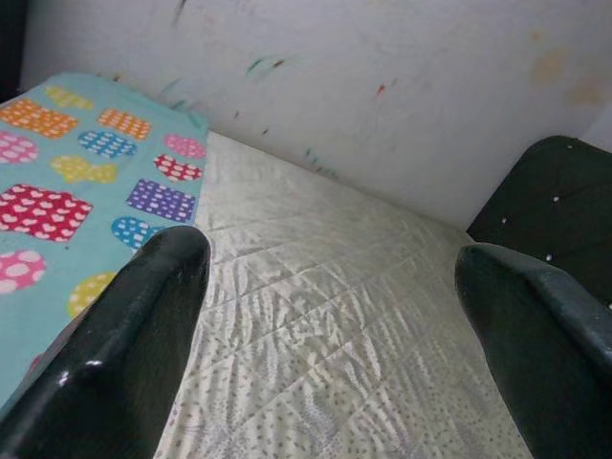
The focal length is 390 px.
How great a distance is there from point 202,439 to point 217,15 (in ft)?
3.799

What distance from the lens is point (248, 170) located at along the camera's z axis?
1153mm

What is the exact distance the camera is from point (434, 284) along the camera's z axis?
43.54 inches

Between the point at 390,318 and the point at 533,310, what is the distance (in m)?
0.800

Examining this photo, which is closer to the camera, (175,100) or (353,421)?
(353,421)

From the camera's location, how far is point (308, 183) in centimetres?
130.9

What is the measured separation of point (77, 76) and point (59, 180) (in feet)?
1.811

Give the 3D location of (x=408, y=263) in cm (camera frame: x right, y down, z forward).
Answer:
(28.8, 9.8, 114.1)

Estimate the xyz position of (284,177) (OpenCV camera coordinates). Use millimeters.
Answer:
(-84, -170, 1251)

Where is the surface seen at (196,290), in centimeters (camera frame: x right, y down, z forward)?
(-2.6, 1.4, 8.9)

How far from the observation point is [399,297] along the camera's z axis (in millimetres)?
937

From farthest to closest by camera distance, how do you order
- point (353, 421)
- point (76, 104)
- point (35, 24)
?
point (35, 24) → point (76, 104) → point (353, 421)

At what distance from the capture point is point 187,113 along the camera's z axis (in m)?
1.280

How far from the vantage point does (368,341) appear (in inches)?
28.88

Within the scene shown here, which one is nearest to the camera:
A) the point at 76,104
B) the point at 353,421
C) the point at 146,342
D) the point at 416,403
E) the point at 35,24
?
the point at 146,342

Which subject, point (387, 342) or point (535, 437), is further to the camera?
point (387, 342)

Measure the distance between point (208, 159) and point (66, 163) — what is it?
392 millimetres

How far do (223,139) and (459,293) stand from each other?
4.095 ft

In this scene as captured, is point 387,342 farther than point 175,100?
No

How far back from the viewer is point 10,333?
1.430 feet

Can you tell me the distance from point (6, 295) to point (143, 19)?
38.24 inches

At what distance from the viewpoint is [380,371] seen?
67.7 cm

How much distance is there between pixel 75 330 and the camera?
6.0cm
